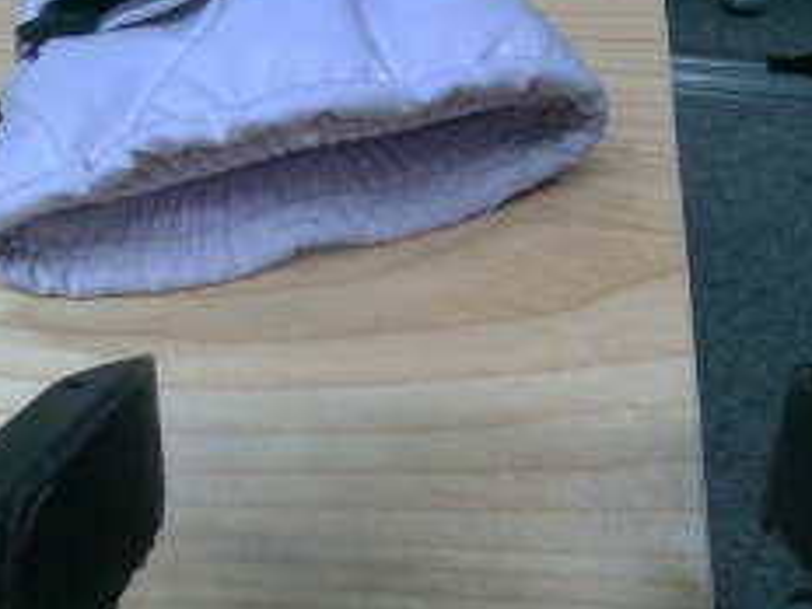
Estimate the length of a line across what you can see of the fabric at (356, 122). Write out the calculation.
Actual size ~ 11.3 cm
Edges: (1, 122), (603, 122)
Apparent size = 603 - 1 = 602 px
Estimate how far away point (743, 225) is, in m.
1.026
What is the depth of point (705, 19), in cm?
129.5
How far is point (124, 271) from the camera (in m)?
0.144
